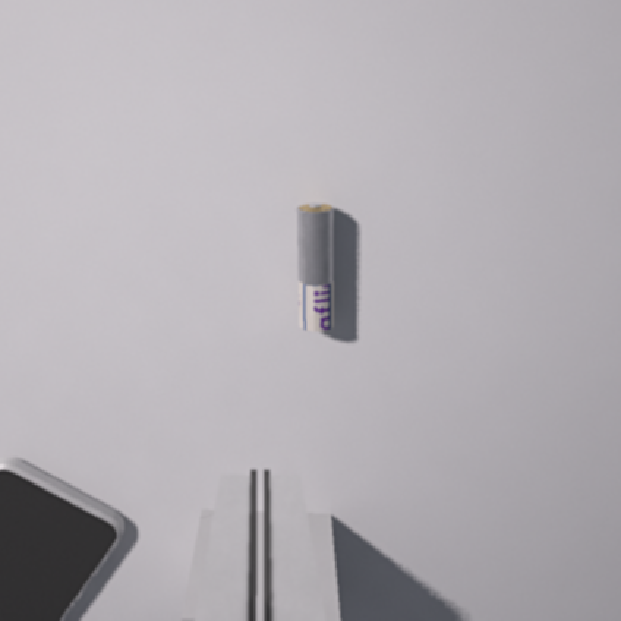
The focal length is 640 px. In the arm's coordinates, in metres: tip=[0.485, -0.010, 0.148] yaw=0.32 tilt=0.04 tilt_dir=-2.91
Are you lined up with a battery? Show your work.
Battery: pixel (315, 267)
Where the gripper would land: (277, 228)
Offset right in the image ≈ 0.015 m
Offset up in the image ≈ -0.011 m
Image right, in the arm's axes = (cos(yaw), sin(yaw)) = (cos(0.32), sin(0.32)) = (0.949, 0.315)
Image up, in the arm's axes = (-sin(yaw), cos(yaw)) = (-0.315, 0.949)
Move = offset right × image right + offset up × image up = 0.015 × (0.949, 0.315) + (-0.011) × (-0.315, 0.949) = (0.018, -0.006) m
Target = tip + move = (0.485, -0.010) + (0.018, -0.006) = (0.503, -0.016) m
Distance to move = √(0.018² + (-0.006)²) = 0.019 m
Lined up (within 0.02 m)? 0.019 < 0.02, so yes
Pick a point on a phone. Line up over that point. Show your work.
Phone: pixel (19, 551)
Where the gripper would land: (277, 228)
Offset right in the image ≈ -0.125 m
Offset up in the image ≈ -0.164 m
Image right, in the arm's axes = (cos(yaw), sin(yaw)) = (cos(0.32), sin(0.32)) = (0.949, 0.315)
Image up, in the arm's axes = (-sin(yaw), cos(yaw)) = (-0.315, 0.949)
Move = offset right × image right + offset up × image up = -0.125 × (0.949, 0.315) + (-0.164) × (-0.315, 0.949) = (-0.067, -0.195) m
Target = tip + move = (0.485, -0.010) + (-0.067, -0.195) = (0.418, -0.205) m
Distance to move = √((-0.067)² + (-0.195)²) = 0.206 m
Lined up to begin with (within 0.02 m)? 0.206 ≥ 0.02, so no
